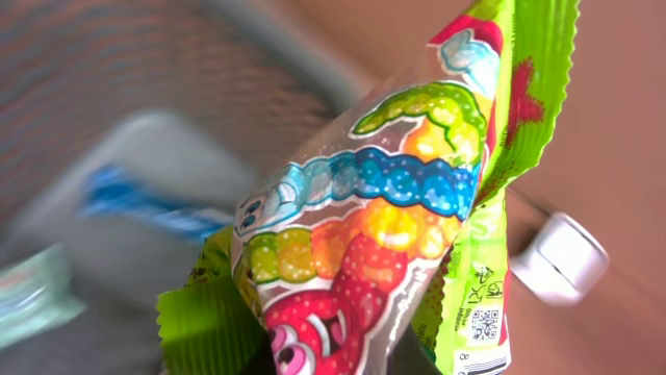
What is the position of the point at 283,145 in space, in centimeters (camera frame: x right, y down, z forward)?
(-8.1, -7.0, 54.5)

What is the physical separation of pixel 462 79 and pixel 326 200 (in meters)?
0.04

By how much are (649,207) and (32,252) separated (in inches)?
35.26

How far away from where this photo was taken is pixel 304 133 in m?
0.56

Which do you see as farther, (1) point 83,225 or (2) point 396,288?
(1) point 83,225

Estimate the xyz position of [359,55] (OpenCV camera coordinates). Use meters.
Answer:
(0.048, -0.250, 0.634)

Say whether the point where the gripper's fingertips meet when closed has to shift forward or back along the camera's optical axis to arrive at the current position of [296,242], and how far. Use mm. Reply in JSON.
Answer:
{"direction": "back", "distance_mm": 18}

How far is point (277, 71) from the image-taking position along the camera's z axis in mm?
575

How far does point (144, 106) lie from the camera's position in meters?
0.45

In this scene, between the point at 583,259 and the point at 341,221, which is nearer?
the point at 341,221

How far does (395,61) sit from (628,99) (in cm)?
34.3

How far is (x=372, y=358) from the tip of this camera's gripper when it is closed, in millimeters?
37

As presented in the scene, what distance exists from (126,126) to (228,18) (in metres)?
0.26

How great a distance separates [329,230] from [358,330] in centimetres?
2.2

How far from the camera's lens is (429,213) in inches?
2.95

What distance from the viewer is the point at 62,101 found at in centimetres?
44.3

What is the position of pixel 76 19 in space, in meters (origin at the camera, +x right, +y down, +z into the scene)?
(-0.366, -0.241, 0.475)

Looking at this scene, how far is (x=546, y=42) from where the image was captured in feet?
0.28

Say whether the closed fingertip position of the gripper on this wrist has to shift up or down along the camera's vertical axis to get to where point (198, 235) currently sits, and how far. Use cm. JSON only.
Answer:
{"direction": "down", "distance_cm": 2.7}

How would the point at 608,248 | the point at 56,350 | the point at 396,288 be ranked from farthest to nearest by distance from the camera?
the point at 608,248 → the point at 56,350 → the point at 396,288

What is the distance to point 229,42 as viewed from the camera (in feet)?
1.84

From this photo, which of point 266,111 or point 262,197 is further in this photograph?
point 266,111

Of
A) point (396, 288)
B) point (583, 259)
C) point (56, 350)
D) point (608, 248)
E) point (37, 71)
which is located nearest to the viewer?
point (396, 288)

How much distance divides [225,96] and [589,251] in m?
0.68

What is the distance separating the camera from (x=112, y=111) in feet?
1.40

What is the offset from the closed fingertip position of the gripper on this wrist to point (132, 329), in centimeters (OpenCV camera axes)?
(-23.5, 13.1, 29.7)

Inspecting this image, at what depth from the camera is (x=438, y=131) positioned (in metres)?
0.08
